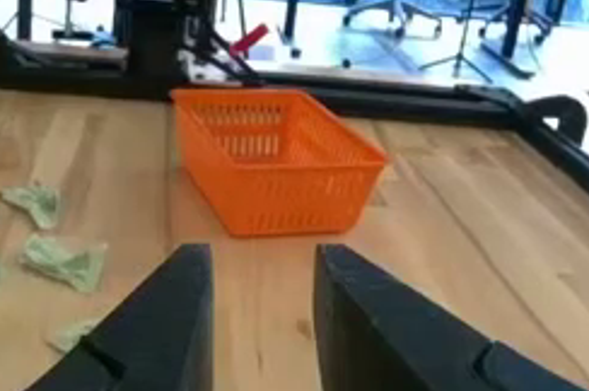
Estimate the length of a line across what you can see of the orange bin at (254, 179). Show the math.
True span ≈ 14.3 cm
Opposite edges: (184, 162), (385, 162)
Span in the image = 385 - 184 = 201 px
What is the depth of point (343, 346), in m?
0.096
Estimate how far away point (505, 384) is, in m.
0.069
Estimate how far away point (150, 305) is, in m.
0.086
